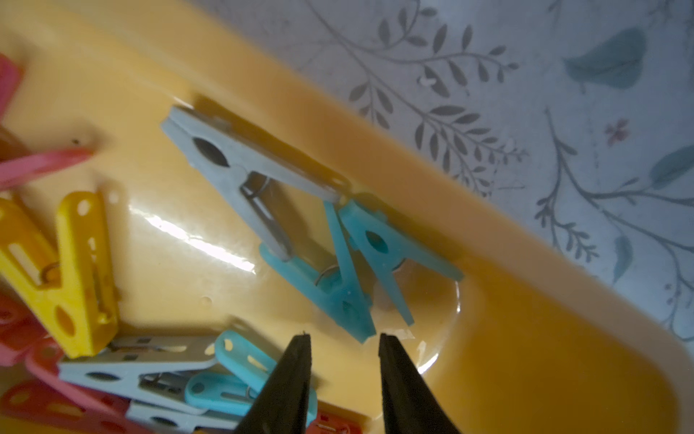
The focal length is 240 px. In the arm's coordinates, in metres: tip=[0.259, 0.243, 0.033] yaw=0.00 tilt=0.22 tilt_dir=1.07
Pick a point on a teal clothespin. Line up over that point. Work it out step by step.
Teal clothespin: pixel (338, 297)
Going straight down, the gripper lands at: (342, 322)
Offset right in the picture ≈ -0.003 m
Offset up in the picture ≈ 0.021 m
Picture right, in the arm's axes = (cos(yaw), sin(yaw)) = (cos(0.00), sin(0.00)) = (1.000, 0.000)
Picture up, in the arm's axes = (-sin(yaw), cos(yaw)) = (0.000, 1.000)
Move = offset right × picture right + offset up × picture up = -0.003 × (1.000, 0.000) + 0.021 × (0.000, 1.000) = (-0.003, 0.021) m
Target = tip + move = (0.259, 0.243) + (-0.003, 0.021) = (0.256, 0.264) m
Length of the move = √((-0.003)² + 0.021²) = 0.021 m
Lined up to begin with (within 0.02 m)? 0.021 ≥ 0.02, so no
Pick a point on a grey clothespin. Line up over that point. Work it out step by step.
Grey clothespin: pixel (233, 165)
Going straight down, the gripper lands at: (342, 322)
Offset right in the picture ≈ -0.035 m
Offset up in the picture ≈ 0.067 m
Picture right, in the arm's axes = (cos(yaw), sin(yaw)) = (cos(0.00), sin(0.00)) = (1.000, 0.000)
Picture up, in the arm's axes = (-sin(yaw), cos(yaw)) = (0.000, 1.000)
Move = offset right × picture right + offset up × picture up = -0.035 × (1.000, 0.000) + 0.067 × (0.000, 1.000) = (-0.035, 0.067) m
Target = tip + move = (0.259, 0.243) + (-0.035, 0.067) = (0.224, 0.310) m
Length of the move = √((-0.035)² + 0.067²) = 0.076 m
Lined up to begin with (within 0.02 m)? 0.076 ≥ 0.02, so no
